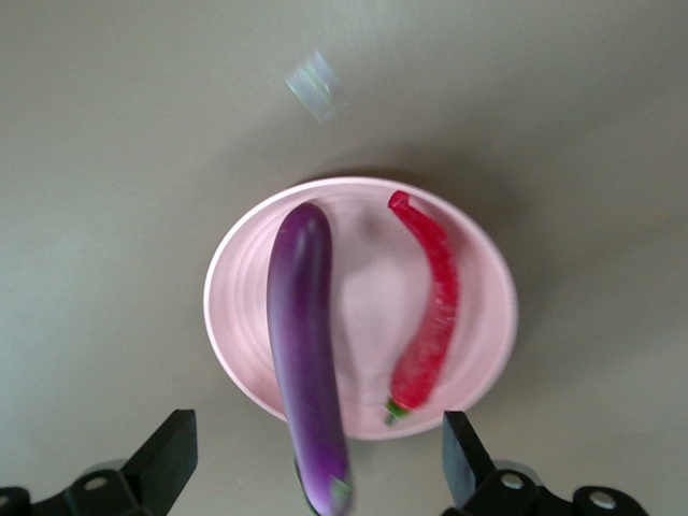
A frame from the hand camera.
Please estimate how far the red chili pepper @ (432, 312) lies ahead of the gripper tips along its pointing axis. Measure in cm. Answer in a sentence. The red chili pepper @ (432, 312) lies ahead of the gripper tips, along the gripper axis, by 10.0 cm.
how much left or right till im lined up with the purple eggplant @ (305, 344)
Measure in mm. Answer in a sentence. For the fingers to line up with the purple eggplant @ (305, 344), the hand should shift 15 mm to the left.
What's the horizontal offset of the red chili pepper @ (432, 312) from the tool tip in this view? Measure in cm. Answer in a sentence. I need to move sideways to line up with the red chili pepper @ (432, 312), and the move is 6.4 cm to the right.
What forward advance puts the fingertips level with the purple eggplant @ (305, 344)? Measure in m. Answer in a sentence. The forward distance from the fingertips along the gripper's axis to the purple eggplant @ (305, 344) is 0.093 m.
